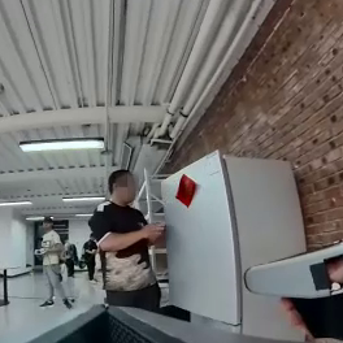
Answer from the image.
[request] In this picture, how far from the camera is the spot at pixel (108, 39)?
[reply] 1.65 m
[request] Please verify whether the lens is less than 0.6 m from the spot at pixel (228, 222). True or false?
[reply] False
[request] camera to the spot at pixel (141, 246) distance pls
[reply] 1.25 m
[request] Which has the larger distance to the camera, the spot at pixel (229, 119) or the spot at pixel (19, 303)?
[reply] The spot at pixel (19, 303)
[request] Work out how far the spot at pixel (13, 321) is from the camera's viewpoint.
[reply] 1.63 m
[request] Say whether the spot at pixel (0, 296) is located less than 1 m from the camera that shot this. True or false?
[reply] False
